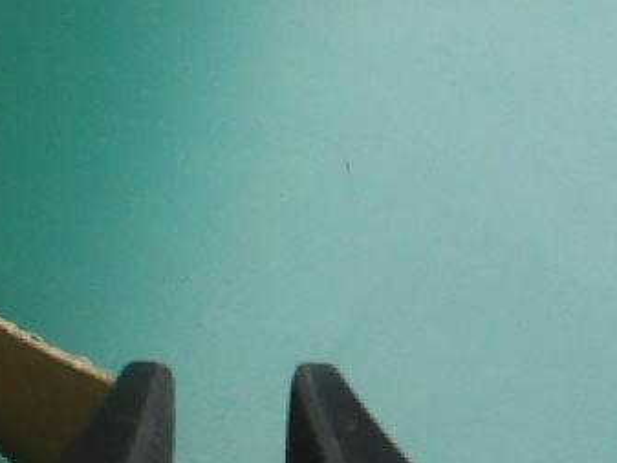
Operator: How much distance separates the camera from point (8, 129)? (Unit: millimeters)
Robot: That's 479 mm.
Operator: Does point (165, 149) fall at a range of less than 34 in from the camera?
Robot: Yep.
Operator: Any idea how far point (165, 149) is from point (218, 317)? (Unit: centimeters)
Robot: The distance is about 10.6 cm.
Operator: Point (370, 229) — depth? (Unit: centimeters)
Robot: 46.2 cm.
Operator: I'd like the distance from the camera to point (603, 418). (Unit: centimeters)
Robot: I'd estimate 41.8 cm.
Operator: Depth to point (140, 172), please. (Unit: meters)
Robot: Point (140, 172) sits about 0.471 m away.
